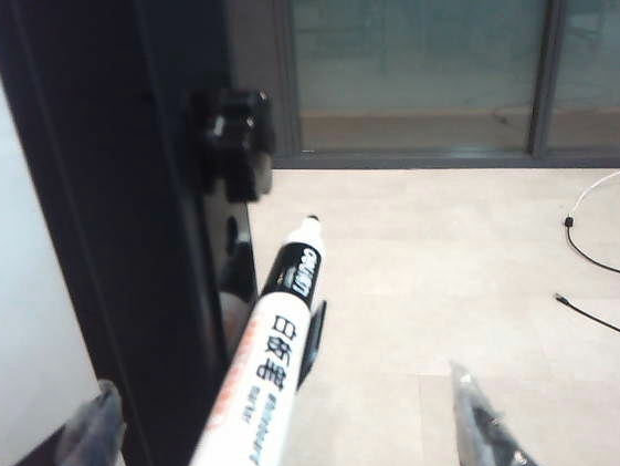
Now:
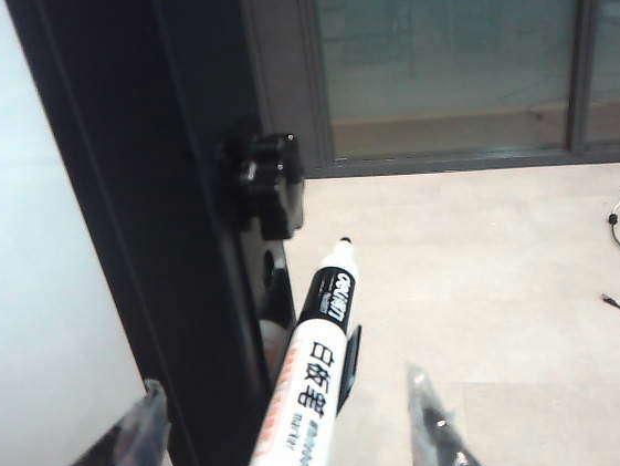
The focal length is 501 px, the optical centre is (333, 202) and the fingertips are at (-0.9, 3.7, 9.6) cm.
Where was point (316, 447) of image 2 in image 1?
[273, 421]
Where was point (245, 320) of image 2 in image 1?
[204, 289]
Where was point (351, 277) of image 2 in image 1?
[318, 253]
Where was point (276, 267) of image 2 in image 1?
[240, 239]
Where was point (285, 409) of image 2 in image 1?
[242, 381]
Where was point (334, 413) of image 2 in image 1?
[294, 387]
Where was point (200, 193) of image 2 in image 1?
[161, 144]
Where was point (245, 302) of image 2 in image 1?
[205, 270]
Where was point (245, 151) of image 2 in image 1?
[213, 105]
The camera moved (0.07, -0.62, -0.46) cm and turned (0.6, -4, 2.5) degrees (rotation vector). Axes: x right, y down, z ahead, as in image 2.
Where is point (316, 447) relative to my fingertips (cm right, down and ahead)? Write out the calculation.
In image 1: (273, 421)
Lens distortion: small
Corrected for the turn = (273, 421) rotated by (-0.6, 4, -2.5) degrees = (318, 428)
Disparity in y = 428 - 447 = -19 px
Pixels from centre = 428 - 202 = 226 px
Depth = (focal length · move down - pixels from centre · move ahead) / disparity = (501 · (-0.62) - 226 · (-0.46)) / (-19) = (-310.62 - (-103.96)) / (-19) = -206.66 / (-19) = 10.9 cm
Right of the camera = (x - centre x) · depth / focal length = (316 - 333) · 10.9 / 501 = -0.4 cm
Down from the camera = (y - centre y) · depth / focal length = (447 - 202) · 10.9 / 501 = 5.3 cm
From the fingertips = (right, down, depth) - fingertips = (-0.4, 5.3, 10.9) - (-0.9, 3.7, 9.6) = (0.5, 1.6, 1.3) cm
Would the fingertips close on that exact spot? no
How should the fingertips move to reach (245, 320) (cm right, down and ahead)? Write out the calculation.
In image 1: (204, 289)
Lens distortion: small
Corrected for the turn = (204, 289) rotated by (-0.6, 4, -2.5) degrees = (244, 298)
Disparity in y = 298 - 320 = -22 px
Pixels from centre = 298 - 202 = 96 px
Depth = (focal length · move down - pixels from centre · move ahead) / disparity = (501 · (-0.62) - 96 · (-0.46)) / (-22) = (-310.62 - (-44.16)) / (-22) = -266.46 / (-22) = 12.1 cm
Right of the camera = (x - centre x) · depth / focal length = (245 - 333) · 12.1 / 501 = -2.1 cm
Down from the camera = (y - centre y) · depth / focal length = (320 - 202) · 12.1 / 501 = 2.8 cm
From the fingertips = (right, down, depth) - fingertips = (-2.1, 2.8, 12.1) - (-0.9, 3.7, 9.6) = (-1.2, -0.9, 2.5) cm
Would the fingertips close on that exact spot? no
